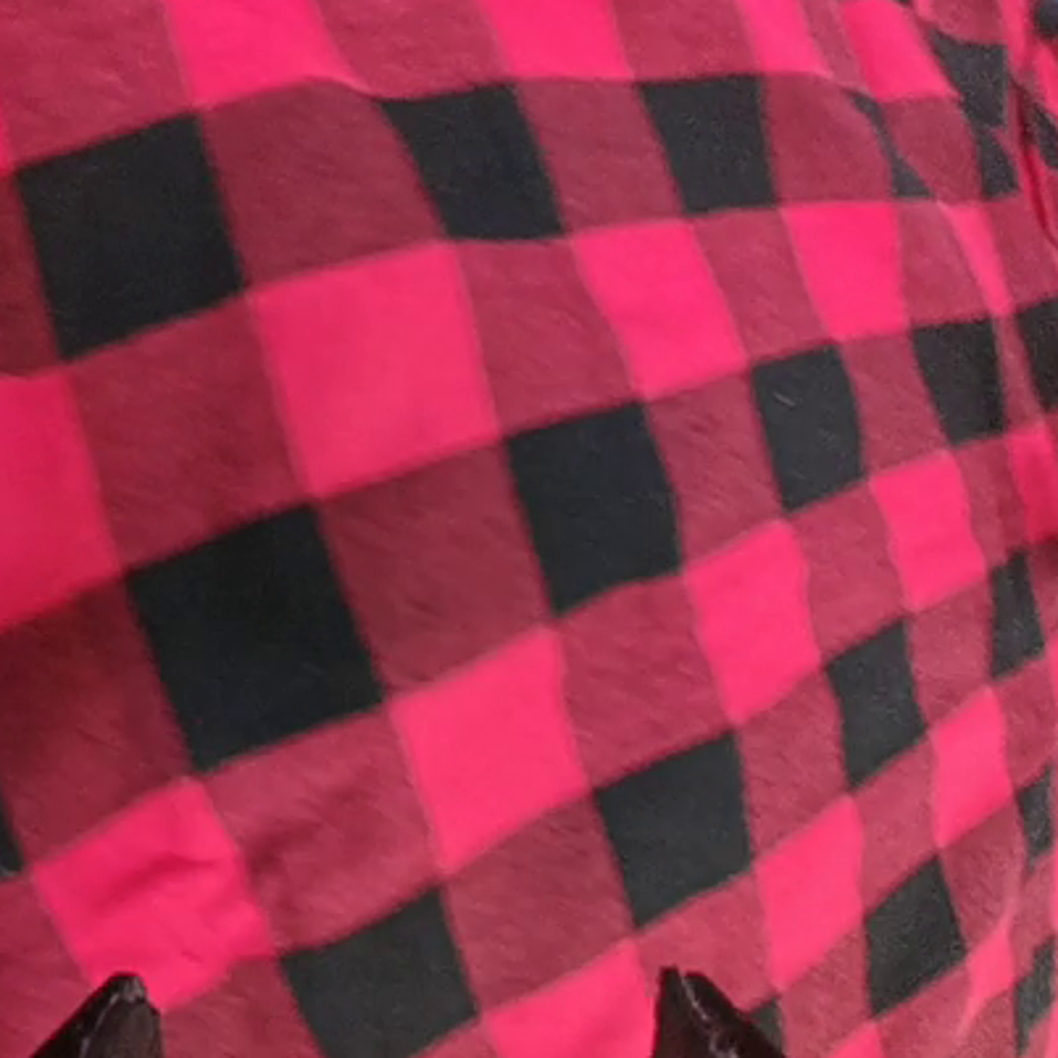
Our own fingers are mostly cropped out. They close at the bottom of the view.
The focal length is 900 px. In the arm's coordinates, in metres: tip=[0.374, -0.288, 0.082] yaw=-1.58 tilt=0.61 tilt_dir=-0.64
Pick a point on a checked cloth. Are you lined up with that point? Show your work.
Checked cloth: pixel (361, 475)
Going straight down, the gripper lands at: (262, 854)
Error right in the picture ≈ 0.019 m
Error up in the picture ≈ 0.071 m
Picture right, in the arm's axes = (cos(yaw), sin(yaw)) = (cos(-1.58), sin(-1.58)) = (-0.009, -1.000)
Picture up, in the arm's axes = (-sin(yaw), cos(yaw)) = (1.000, -0.009)
Move = error right × picture right + error up × picture up = 0.019 × (-0.009, -1.000) + 0.071 × (1.000, -0.009) = (0.071, -0.020) m
Goal = tip + move = (0.374, -0.288) + (0.071, -0.020) = (0.445, -0.308) m
Length of the move = √(0.071² + (-0.020)²) = 0.074 m
Lined up (within 0.02 m)? 0.074 ≥ 0.02, so no
